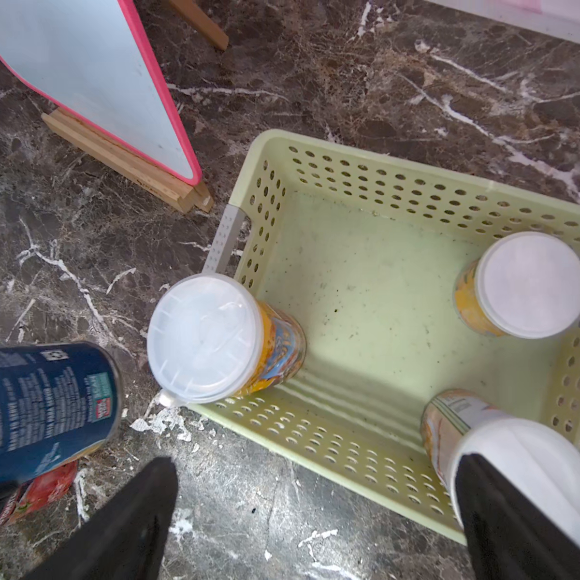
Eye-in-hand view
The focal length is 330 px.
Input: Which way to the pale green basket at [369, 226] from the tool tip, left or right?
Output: Right.
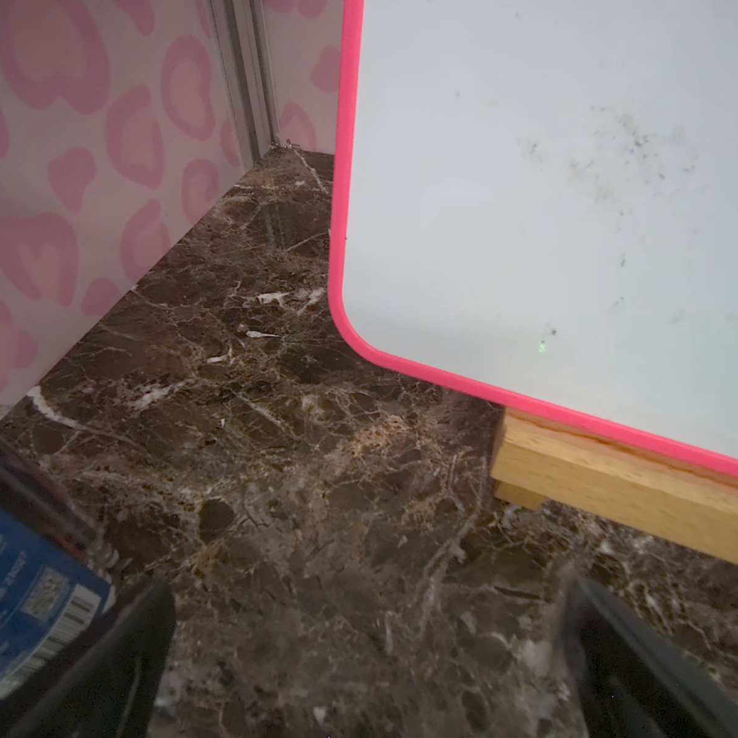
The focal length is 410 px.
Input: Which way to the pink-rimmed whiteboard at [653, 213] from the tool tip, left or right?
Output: Right.
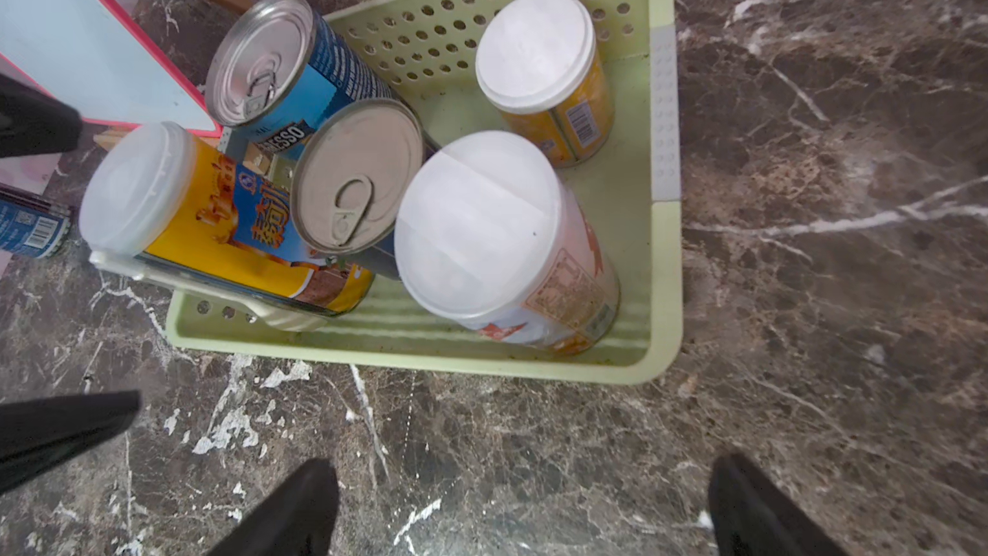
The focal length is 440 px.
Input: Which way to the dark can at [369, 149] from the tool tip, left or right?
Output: Left.
